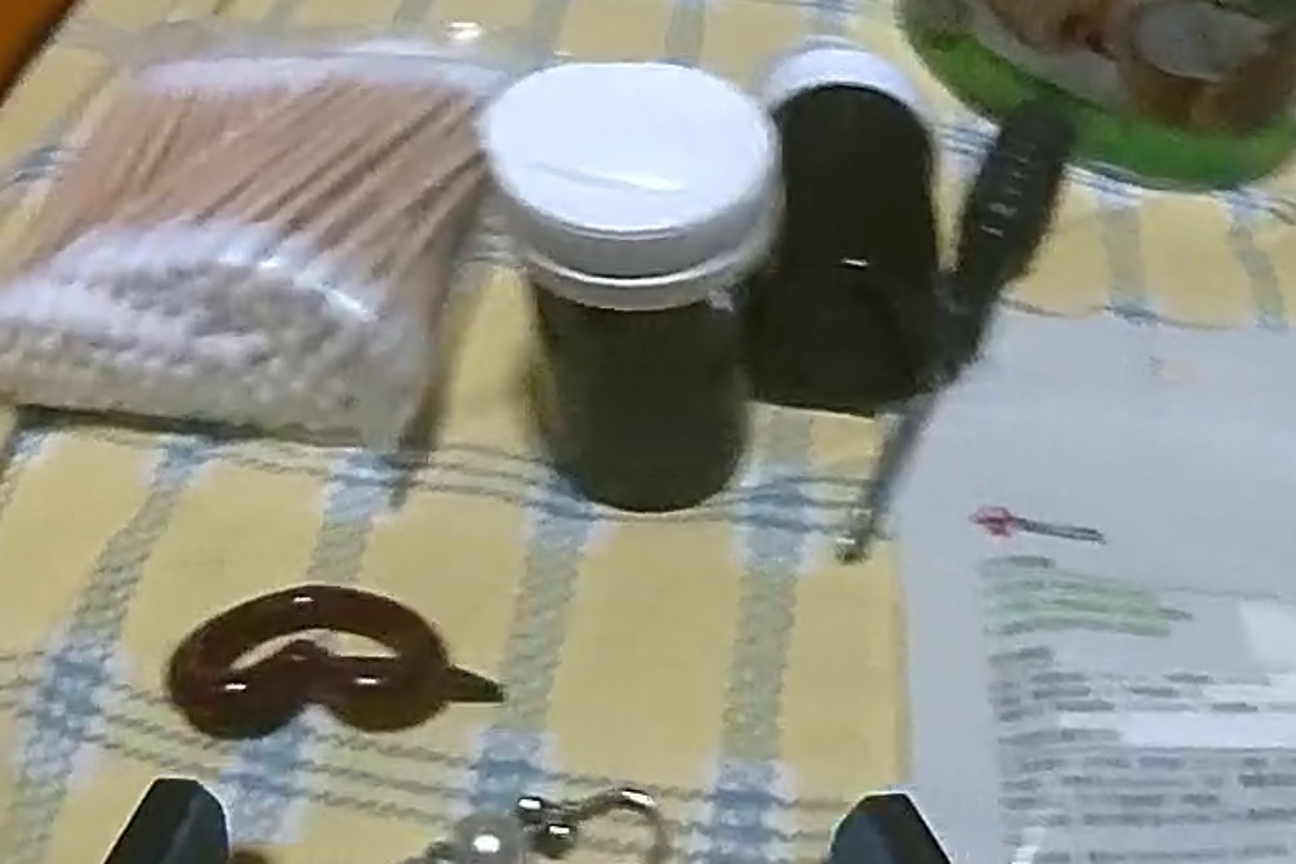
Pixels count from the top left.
> Is it accurate to tell a viewer of this photo that the brown hair clip at (x=314, y=665) sits on the left side of the black-handled screwdriver at (x=975, y=261)?
Yes.
> Suppose the black-handled screwdriver at (x=975, y=261) was accidentally set down in the brown hair clip at (x=314, y=665)'s spot. To return it, should it go right or left in this view?
Right.
> Sweeping your gaze up the frame from its lower edge, which would you notice first, the flat white packet at (x=1218, y=659) or the black-handled screwdriver at (x=975, y=261)?
The flat white packet.
> With only a small cloth at hand, which would be easier to cover completely, the flat white packet at (x=1218, y=659) or the brown hair clip at (x=314, y=665)?
The brown hair clip.
> If both were equally far from the lens, would the flat white packet at (x=1218, y=659) block more of the view behind it than the brown hair clip at (x=314, y=665)?
Yes.
